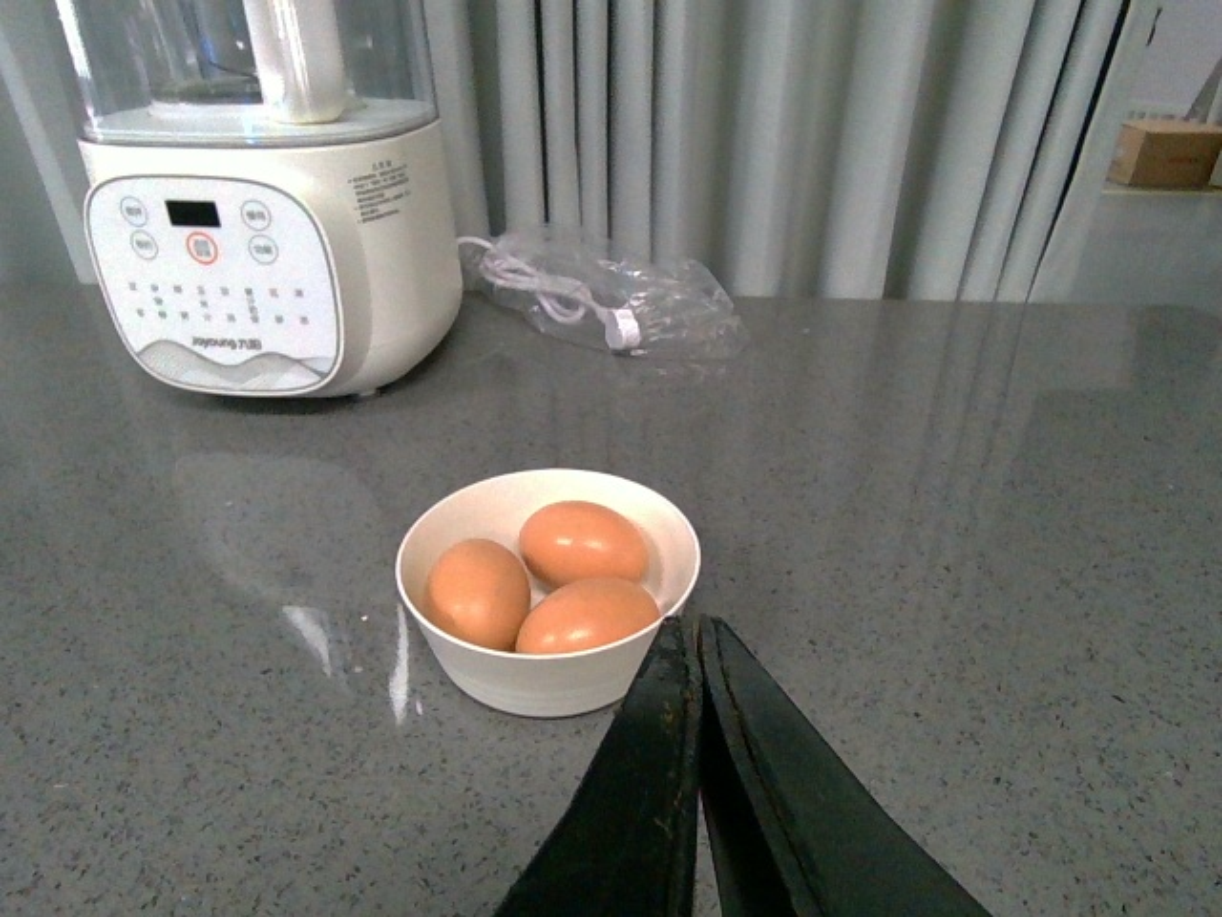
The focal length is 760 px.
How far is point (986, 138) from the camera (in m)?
0.633
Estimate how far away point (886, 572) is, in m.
0.365
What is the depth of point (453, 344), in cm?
60.6
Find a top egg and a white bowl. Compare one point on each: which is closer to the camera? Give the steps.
Top egg: pixel (575, 539), depth ≈ 32.2 cm
White bowl: pixel (516, 682), depth ≈ 26.4 cm
Compare the depths: 26.4 < 32.2
Closer: white bowl
